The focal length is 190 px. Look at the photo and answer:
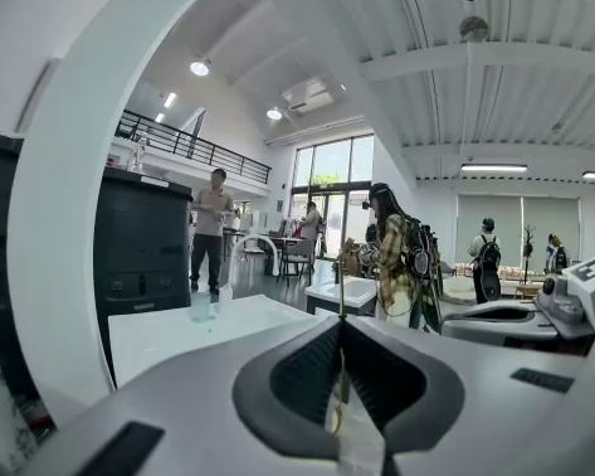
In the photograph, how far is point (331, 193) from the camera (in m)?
5.877

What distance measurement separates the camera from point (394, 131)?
2330mm

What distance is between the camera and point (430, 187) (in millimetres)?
3897

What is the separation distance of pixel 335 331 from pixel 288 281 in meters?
3.434

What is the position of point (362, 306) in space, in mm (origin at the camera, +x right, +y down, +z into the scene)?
(382, 423, 1070)

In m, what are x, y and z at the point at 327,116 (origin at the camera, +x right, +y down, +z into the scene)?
(0.823, -3.823, 5.233)

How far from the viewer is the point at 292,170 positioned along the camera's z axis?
6721 millimetres

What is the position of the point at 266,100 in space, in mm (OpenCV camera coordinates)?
(-1232, -4549, 5520)

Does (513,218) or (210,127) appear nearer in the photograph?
(513,218)

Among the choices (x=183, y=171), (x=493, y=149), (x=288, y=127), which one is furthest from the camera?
(x=288, y=127)

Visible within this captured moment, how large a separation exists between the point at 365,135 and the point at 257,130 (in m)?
3.911

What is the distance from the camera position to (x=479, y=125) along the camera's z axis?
1508mm

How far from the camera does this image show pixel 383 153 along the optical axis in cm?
466.5

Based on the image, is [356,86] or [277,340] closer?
[277,340]

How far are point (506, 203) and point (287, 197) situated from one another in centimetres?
657.1

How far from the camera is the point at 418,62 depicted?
987 mm

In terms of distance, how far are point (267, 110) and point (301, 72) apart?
217.9 centimetres

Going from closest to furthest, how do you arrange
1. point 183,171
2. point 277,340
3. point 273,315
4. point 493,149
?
point 277,340 → point 273,315 → point 493,149 → point 183,171

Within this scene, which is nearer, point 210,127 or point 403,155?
point 403,155

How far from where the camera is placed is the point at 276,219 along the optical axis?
6.827 metres

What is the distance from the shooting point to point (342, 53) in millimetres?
1111

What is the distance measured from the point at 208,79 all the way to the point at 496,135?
6965mm

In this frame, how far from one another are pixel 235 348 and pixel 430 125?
3089mm
